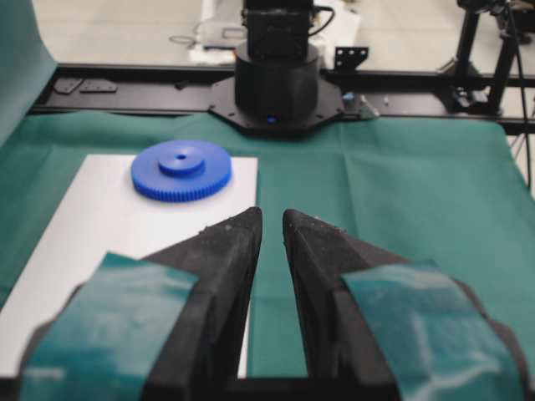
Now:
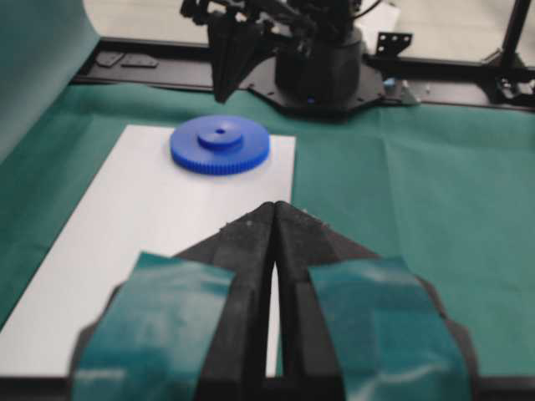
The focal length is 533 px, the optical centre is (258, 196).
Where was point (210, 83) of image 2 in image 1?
[170, 107]
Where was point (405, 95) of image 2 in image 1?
[363, 110]
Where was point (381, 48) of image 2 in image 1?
[339, 63]
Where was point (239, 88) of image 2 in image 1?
[199, 110]
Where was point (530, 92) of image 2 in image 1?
[485, 99]
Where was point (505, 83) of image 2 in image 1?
[461, 92]
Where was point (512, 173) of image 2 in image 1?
[470, 183]
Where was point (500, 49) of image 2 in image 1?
[454, 58]
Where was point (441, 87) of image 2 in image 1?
[400, 98]
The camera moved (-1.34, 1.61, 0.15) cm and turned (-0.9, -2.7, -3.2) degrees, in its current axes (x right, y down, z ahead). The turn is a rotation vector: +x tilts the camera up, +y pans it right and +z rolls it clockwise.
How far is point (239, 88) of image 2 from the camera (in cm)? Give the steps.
Same point in image 1: (199, 110)
Lens distortion: small
With the camera's turn undone = (199, 110) rotated by (0.9, 2.7, 3.2) degrees = (229, 99)
Shift in y = 99 - 88 = 11 px
Pixels from centre = 99 - 196 = -97 px
Depth = (focal length * move down - pixels from centre * move ahead) / shift = (533 * 1.61 - (-97) * 0.15) / 11 = (858.13 - (-14.55)) / 11 = 872.68 / 11 = 79.3 cm
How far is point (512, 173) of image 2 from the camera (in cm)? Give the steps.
Same point in image 1: (470, 183)
Lens distortion: small
With the camera's turn undone = (470, 183) rotated by (0.9, 2.7, 3.2) degrees = (500, 187)
Shift in y = 187 - 173 = 14 px
Pixels from centre = 187 - 196 = -9 px
Depth = (focal length * move down - pixels from centre * move ahead) / shift = (533 * 1.61 - (-9) * 0.15) / 14 = (858.13 - (-1.35)) / 14 = 859.48 / 14 = 61.4 cm
